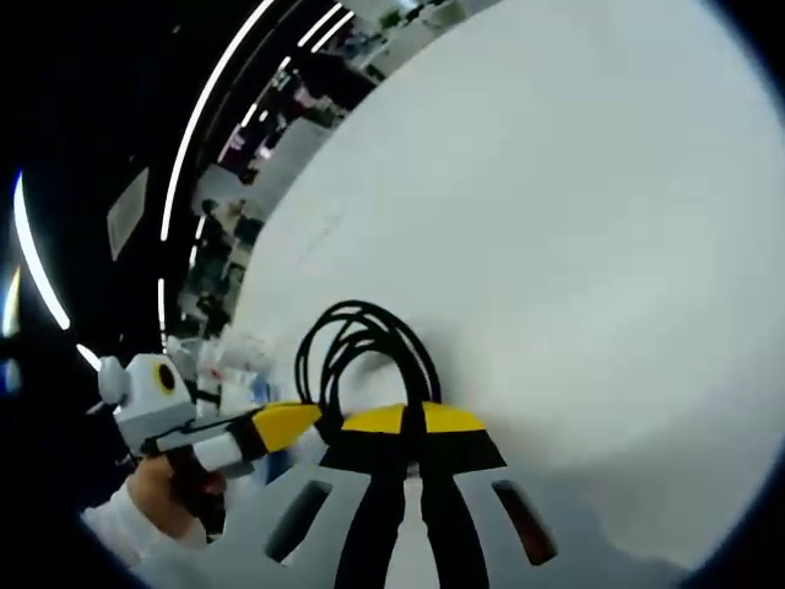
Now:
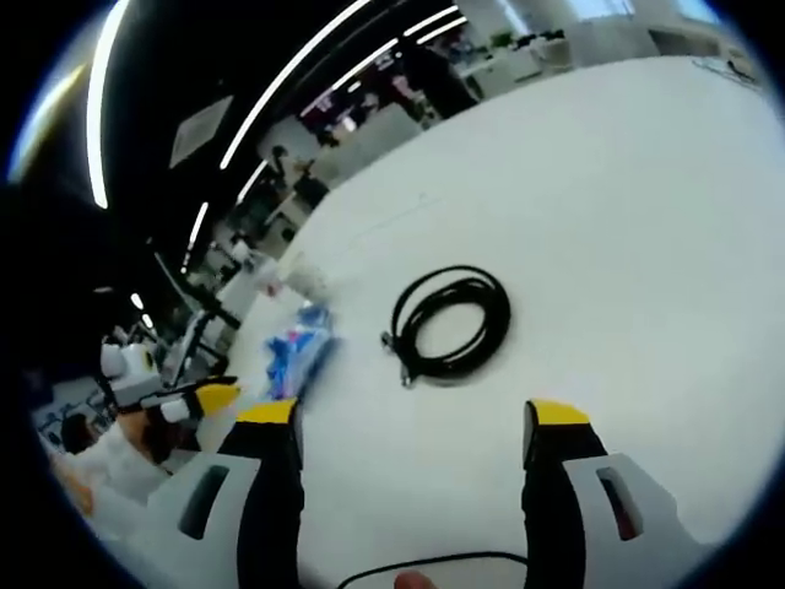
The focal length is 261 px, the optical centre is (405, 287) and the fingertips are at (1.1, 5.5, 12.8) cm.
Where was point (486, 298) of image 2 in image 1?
[387, 343]
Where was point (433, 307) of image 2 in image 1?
[340, 368]
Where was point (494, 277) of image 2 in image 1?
[388, 312]
